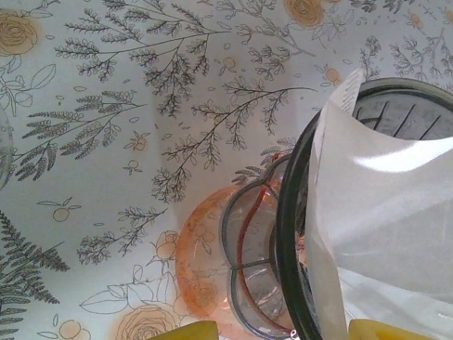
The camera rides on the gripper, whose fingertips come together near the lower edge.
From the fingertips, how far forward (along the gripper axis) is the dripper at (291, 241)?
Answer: 0.013m.
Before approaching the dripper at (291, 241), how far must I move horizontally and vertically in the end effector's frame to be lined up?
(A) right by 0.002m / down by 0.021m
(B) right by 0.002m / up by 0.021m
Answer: (B)
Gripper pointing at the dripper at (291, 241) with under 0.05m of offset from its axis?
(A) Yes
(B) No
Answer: (A)
